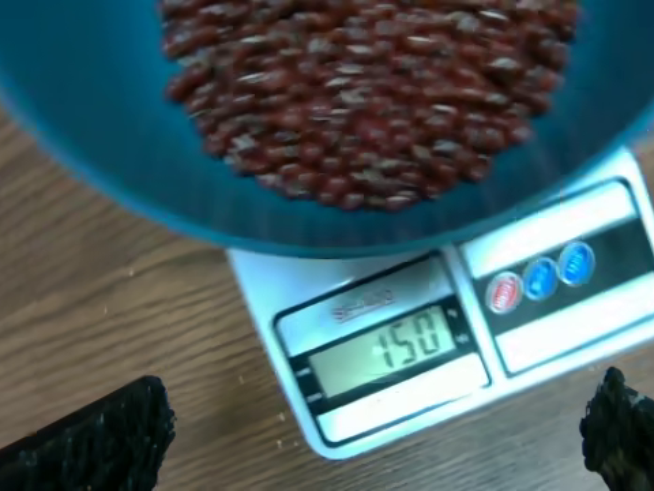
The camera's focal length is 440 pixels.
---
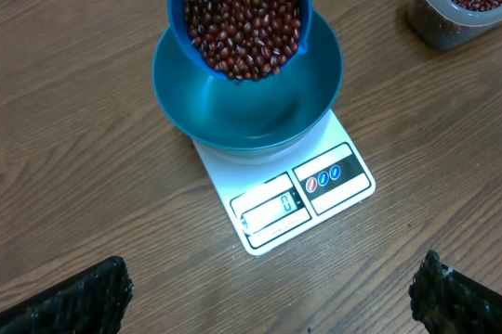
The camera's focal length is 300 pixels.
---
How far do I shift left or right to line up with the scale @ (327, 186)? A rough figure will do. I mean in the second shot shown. 2 inches right
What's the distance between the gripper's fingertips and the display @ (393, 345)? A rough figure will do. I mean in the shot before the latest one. 3 inches
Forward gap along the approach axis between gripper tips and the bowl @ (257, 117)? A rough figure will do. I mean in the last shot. 10 inches
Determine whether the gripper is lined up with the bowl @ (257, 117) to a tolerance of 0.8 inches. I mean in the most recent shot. no
